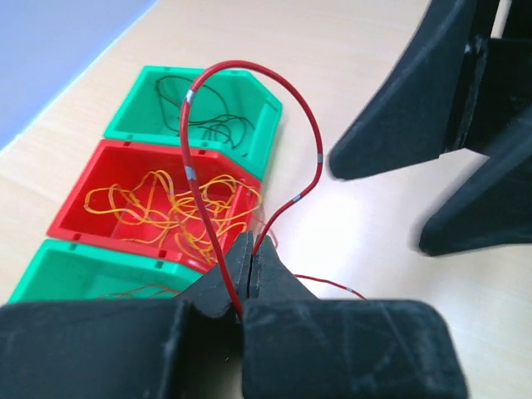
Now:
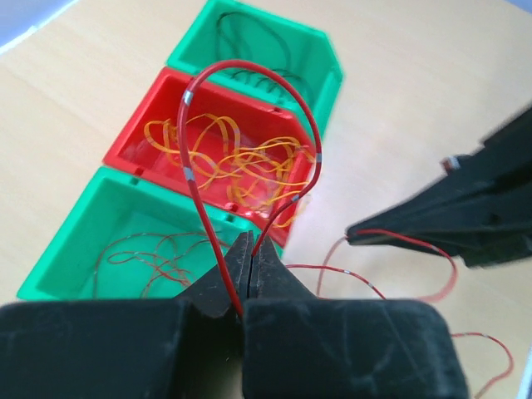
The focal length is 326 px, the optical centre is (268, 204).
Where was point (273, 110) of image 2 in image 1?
[198, 153]
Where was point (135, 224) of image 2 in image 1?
[99, 287]
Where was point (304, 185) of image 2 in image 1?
[248, 215]
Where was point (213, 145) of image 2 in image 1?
[167, 199]
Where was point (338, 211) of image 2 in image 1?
[297, 237]
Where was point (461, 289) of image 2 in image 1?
[448, 296]
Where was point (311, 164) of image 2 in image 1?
[253, 193]
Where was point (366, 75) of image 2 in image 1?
[313, 97]
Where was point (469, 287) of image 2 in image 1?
[457, 292]
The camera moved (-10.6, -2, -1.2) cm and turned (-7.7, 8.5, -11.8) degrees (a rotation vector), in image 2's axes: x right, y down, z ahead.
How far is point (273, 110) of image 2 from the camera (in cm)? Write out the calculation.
Match in image 1: (198, 153)
Lens distortion: small
With the camera's turn undone = (198, 153) rotated by (7.7, -8.5, 11.8) degrees = (160, 84)
Shift in x = 160 - 273 = -113 px
Pixels from centre = 160 - 268 = -108 px
Depth = (focal length * move right - pixels from centre * move ahead) / shift = (326 * (-10.6) - (-108) * (-1.2)) / (-113) = (-3455.6 - 129.6) / (-113) = -3585.2 / (-113) = 31.7 cm
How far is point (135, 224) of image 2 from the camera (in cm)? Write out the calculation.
Match in image 1: (99, 287)
Lens distortion: small
With the camera's turn undone = (99, 287) rotated by (7.7, -8.5, 11.8) degrees = (26, 204)
Shift in x = 26 - 135 = -109 px
Pixels from centre = 26 - 268 = -242 px
Depth = (focal length * move right - pixels from centre * move ahead) / shift = (326 * (-10.6) - (-242) * (-1.2)) / (-109) = (-3455.6 - 290.4) / (-109) = -3746 / (-109) = 34.4 cm
